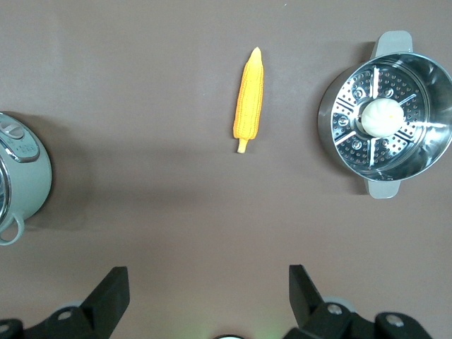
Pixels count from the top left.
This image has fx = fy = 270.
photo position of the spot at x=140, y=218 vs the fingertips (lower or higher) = higher
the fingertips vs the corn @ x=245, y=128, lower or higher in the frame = lower
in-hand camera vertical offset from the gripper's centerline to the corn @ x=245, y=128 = up: 3.8 inches
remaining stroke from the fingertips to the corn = 15.5 inches
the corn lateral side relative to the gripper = right
